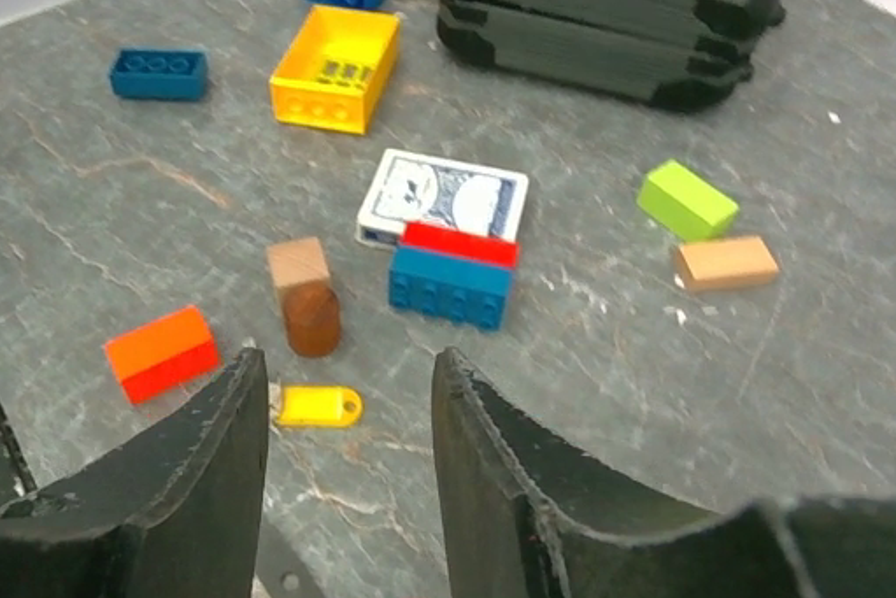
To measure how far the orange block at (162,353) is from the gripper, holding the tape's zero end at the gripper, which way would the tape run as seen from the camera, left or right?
left
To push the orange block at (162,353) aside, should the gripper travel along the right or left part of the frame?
left
